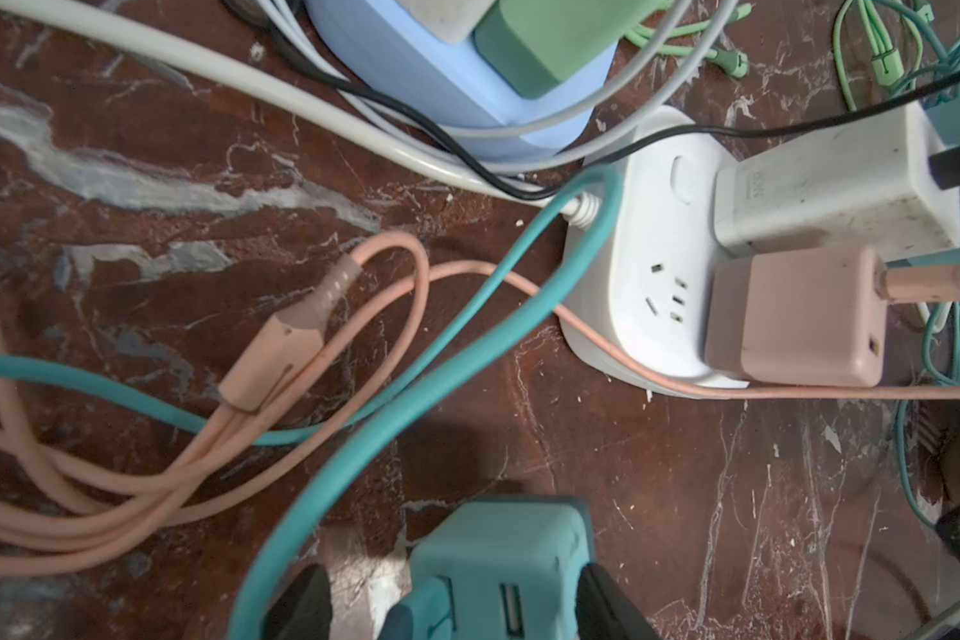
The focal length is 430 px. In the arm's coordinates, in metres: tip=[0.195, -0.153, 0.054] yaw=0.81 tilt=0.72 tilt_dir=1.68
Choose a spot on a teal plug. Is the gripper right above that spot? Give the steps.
Teal plug: pixel (500, 586)
Going straight down, the gripper lands at: (423, 568)
Offset right in the image ≈ 0.014 m
Offset up in the image ≈ -0.002 m
Image right, in the arm's axes = (cos(yaw), sin(yaw)) = (cos(0.81), sin(0.81)) = (0.689, 0.724)
Image up, in the arm's axes = (-sin(yaw), cos(yaw)) = (-0.724, 0.689)
Move = offset right × image right + offset up × image up = 0.014 × (0.689, 0.724) + (-0.002) × (-0.724, 0.689) = (0.011, 0.009) m
Goal = tip + move = (0.195, -0.153) + (0.011, 0.009) = (0.206, -0.144) m
Distance to move = √(0.011² + 0.009²) = 0.014 m
Lined up (within 0.02 m)? 0.014 < 0.02, so yes
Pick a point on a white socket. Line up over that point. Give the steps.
White socket: pixel (640, 273)
Going straight down, the gripper lands at: (423, 568)
Offset right in the image ≈ 0.087 m
Offset up in the image ≈ 0.078 m
Image right, in the arm's axes = (cos(yaw), sin(yaw)) = (cos(0.81), sin(0.81)) = (0.689, 0.724)
Image up, in the arm's axes = (-sin(yaw), cos(yaw)) = (-0.724, 0.689)
Move = offset right × image right + offset up × image up = 0.087 × (0.689, 0.724) + 0.078 × (-0.724, 0.689) = (0.003, 0.117) m
Goal = tip + move = (0.195, -0.153) + (0.003, 0.117) = (0.198, -0.036) m
Distance to move = √(0.003² + 0.117²) = 0.117 m
Lined up to begin with (within 0.02 m)? 0.117 ≥ 0.02, so no
